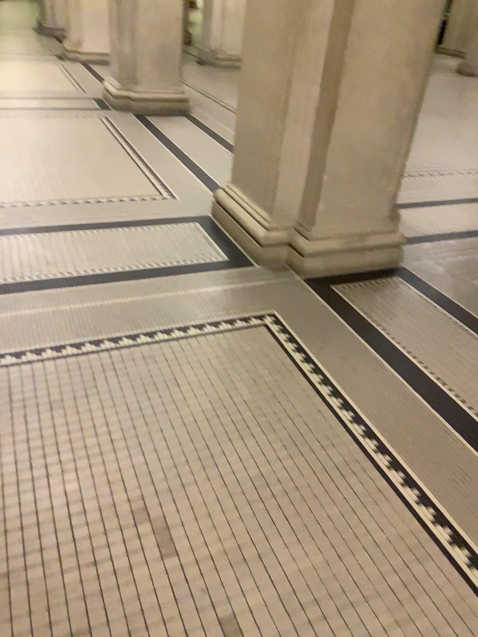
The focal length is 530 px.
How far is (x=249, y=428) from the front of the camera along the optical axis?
1.98 m

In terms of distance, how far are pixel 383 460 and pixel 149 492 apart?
2.73 feet

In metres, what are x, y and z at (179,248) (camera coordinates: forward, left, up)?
(3.24, 0.36, 0.38)

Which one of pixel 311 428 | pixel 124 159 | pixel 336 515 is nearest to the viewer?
pixel 336 515

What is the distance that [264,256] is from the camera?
317 centimetres

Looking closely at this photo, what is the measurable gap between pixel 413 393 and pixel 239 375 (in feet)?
2.43

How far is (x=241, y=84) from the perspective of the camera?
3.23 metres

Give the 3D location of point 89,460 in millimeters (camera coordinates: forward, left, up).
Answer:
(1777, 498, -500)

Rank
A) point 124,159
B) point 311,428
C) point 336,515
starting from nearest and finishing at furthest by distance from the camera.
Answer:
point 336,515 → point 311,428 → point 124,159

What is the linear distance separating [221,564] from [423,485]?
0.76 meters

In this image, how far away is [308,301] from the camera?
9.33 feet

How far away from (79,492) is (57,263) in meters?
1.61

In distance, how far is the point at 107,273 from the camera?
2.90 m

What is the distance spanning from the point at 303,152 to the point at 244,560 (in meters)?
2.15

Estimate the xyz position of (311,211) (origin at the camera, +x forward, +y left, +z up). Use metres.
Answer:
(3.03, -0.42, 0.57)

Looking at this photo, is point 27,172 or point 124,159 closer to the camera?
point 27,172

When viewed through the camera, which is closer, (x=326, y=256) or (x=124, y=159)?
(x=326, y=256)

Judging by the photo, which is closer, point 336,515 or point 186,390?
point 336,515

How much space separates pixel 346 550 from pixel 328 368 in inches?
35.6

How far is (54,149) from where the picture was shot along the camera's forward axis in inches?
186

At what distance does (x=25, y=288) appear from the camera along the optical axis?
105 inches

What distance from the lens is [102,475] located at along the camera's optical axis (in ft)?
5.68

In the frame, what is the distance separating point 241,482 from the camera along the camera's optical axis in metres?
1.76
